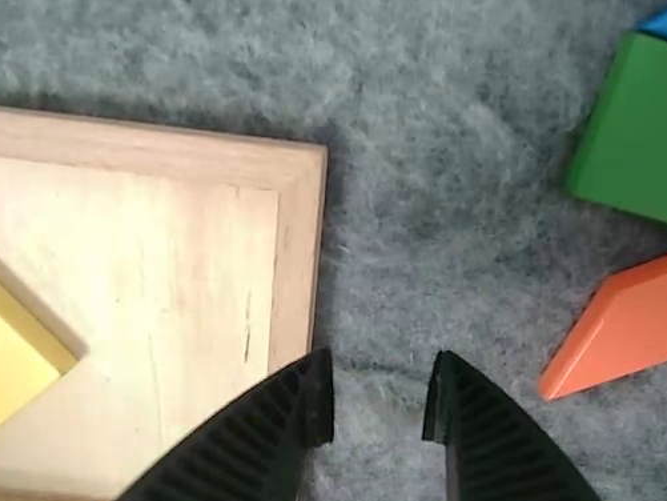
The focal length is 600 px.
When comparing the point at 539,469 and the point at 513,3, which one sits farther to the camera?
the point at 513,3

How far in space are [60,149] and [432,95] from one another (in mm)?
84

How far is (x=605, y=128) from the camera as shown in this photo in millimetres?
128

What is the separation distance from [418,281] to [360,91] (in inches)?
1.93

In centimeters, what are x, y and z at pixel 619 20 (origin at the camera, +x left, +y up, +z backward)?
(-6.3, 5.0, -13.0)

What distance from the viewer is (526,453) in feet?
0.311

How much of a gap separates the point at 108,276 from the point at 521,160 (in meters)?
0.106

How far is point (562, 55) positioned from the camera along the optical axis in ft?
0.436

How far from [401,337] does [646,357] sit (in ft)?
0.204

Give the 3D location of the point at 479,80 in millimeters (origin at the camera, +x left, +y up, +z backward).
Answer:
(-33, 39, -137)

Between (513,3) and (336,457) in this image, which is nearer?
(513,3)

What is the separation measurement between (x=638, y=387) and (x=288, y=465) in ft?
0.347

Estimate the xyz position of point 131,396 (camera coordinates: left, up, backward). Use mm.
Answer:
(55, -40, -168)

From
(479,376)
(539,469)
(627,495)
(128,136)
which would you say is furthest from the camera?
(627,495)

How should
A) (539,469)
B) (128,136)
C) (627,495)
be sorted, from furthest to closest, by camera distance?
(627,495) → (128,136) → (539,469)

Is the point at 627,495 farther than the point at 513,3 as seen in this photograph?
Yes

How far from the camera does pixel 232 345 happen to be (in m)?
0.161

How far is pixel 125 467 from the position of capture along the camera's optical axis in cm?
17.5

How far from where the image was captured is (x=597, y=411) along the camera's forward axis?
15.9 centimetres

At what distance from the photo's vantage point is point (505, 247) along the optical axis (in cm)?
14.7

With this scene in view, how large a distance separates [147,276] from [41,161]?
0.035m

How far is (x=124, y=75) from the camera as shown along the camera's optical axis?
14.4 cm

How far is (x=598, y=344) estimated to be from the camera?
0.473 ft
